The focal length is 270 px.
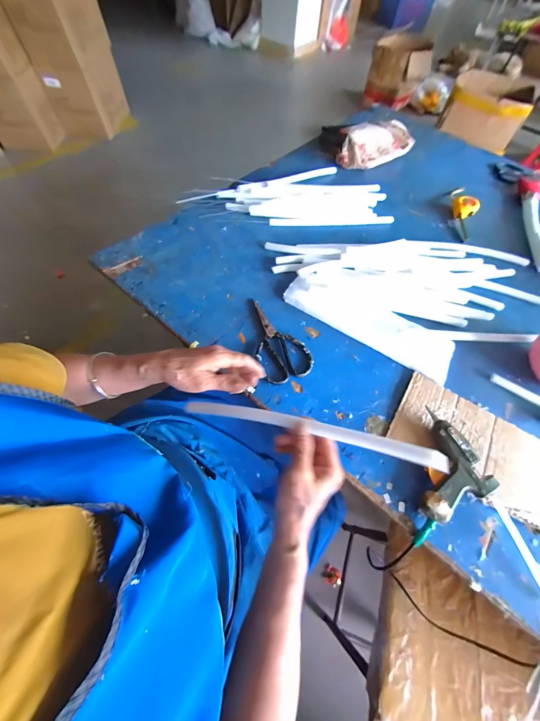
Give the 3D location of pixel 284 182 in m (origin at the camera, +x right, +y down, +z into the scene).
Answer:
(0.037, -0.461, 0.680)

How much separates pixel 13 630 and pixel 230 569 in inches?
10.87

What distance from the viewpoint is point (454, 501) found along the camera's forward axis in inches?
14.63

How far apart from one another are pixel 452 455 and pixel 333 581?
760 mm

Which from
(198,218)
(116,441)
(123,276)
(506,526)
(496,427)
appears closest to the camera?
(116,441)

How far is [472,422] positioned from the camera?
44.5 cm

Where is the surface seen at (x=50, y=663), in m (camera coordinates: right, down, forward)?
(-0.112, 0.154, 0.145)

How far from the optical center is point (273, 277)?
0.581 meters

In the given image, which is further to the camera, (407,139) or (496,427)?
(407,139)

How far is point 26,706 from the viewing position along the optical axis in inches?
5.15

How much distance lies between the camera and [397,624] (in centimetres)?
48.4

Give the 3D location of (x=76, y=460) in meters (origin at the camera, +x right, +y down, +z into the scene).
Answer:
(-0.159, 0.081, 0.228)

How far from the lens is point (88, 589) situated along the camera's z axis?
18.0 centimetres

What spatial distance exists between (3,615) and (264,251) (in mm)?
621

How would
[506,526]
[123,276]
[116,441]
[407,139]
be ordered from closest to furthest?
1. [116,441]
2. [506,526]
3. [123,276]
4. [407,139]

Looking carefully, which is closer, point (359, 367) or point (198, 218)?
point (359, 367)

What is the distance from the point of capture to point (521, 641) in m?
0.473

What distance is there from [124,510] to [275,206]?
68.7 centimetres

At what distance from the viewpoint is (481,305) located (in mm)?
556

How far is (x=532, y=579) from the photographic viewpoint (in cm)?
35.3

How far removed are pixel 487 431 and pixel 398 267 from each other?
347 millimetres

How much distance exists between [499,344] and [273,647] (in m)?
0.593

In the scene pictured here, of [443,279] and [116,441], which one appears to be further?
[443,279]
